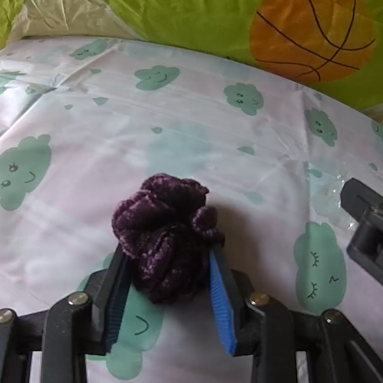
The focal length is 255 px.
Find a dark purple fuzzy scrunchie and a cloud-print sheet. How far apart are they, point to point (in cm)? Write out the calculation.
Dark purple fuzzy scrunchie: pixel (165, 236), depth ≈ 10.6 cm
Cloud-print sheet: pixel (59, 136), depth ≈ 18.2 cm
Offset across the image ≈ 10.2 cm
Depth offset = 18.2 − 10.6 = 7.6 cm
Distance = √(offset across the image² + depth offset²) = √(10.2² + 7.6²) = 12.7 cm
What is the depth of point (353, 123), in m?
0.251
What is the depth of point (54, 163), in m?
0.165
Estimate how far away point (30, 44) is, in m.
0.319
